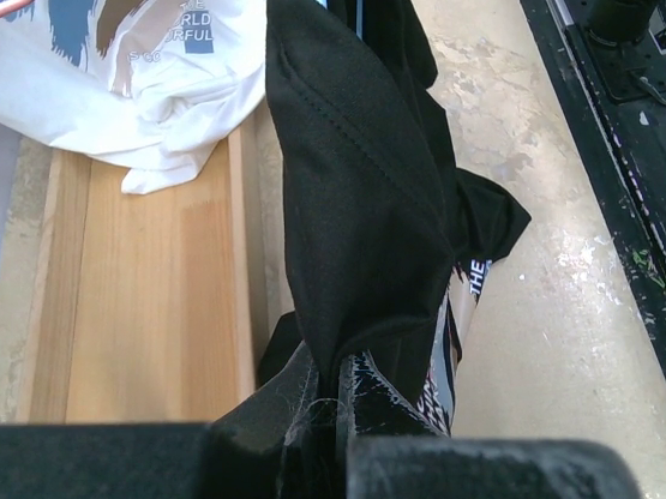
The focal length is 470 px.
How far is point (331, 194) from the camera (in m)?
0.108
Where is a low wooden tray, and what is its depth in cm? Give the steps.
Position in the image: (149, 328)
Edge pixels: (37, 273), (262, 268)
Apparent size = √((262 - 37)² + (273 - 268)²) = 225 px
True size ≈ 24.2 cm
Distance = focal length × true size / apparent size = 470 × 24.2 / 225 = 50.6 cm
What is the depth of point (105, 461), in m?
0.032
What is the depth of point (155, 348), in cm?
49.1
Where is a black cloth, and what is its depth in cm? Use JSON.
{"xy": [384, 216], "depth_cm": 11.3}
